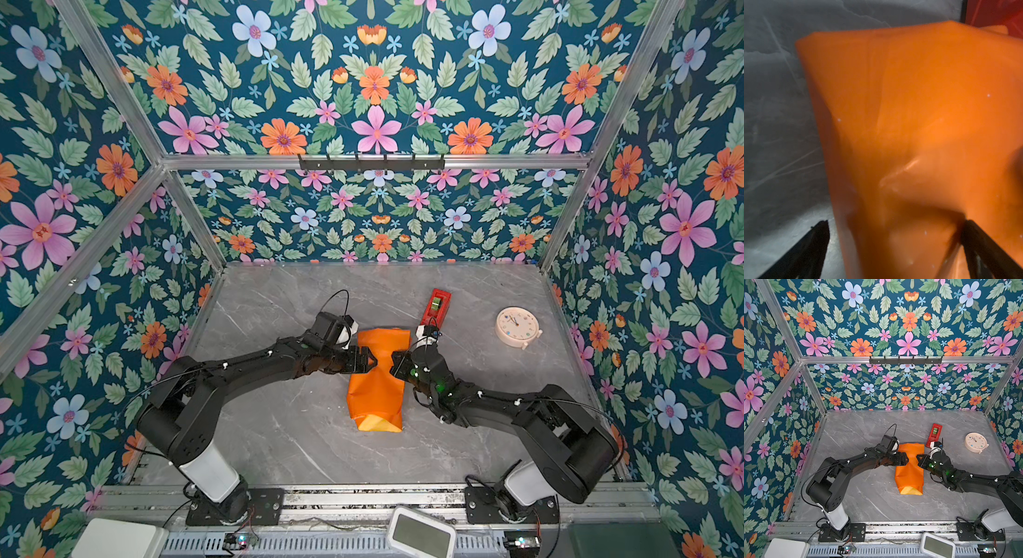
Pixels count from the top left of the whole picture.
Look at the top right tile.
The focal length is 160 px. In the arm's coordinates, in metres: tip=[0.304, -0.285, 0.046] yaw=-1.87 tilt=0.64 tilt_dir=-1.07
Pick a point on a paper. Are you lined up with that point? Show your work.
Paper: at (923, 109)
Spot straight below the gripper: (896, 231)
Offset right in the picture ≈ 0.000 m
Offset up in the picture ≈ 0.065 m
Picture right, in the arm's axes = (cos(yaw), sin(yaw)) = (cos(-1.87), sin(-1.87)) = (-0.295, -0.956)
Picture up, in the arm's axes = (-sin(yaw), cos(yaw)) = (0.956, -0.295)
Move = offset right · picture right + offset up · picture up = 0.000 · (-0.295, -0.956) + 0.065 · (0.956, -0.295) = (0.062, -0.019) m
New position = tip + move = (0.304, -0.285) + (0.062, -0.019) = (0.366, -0.304) m
Distance to move = √(0.062² + (-0.019)²) = 0.065 m
Lined up (within 0.02 m)? 0.065 ≥ 0.02, so no
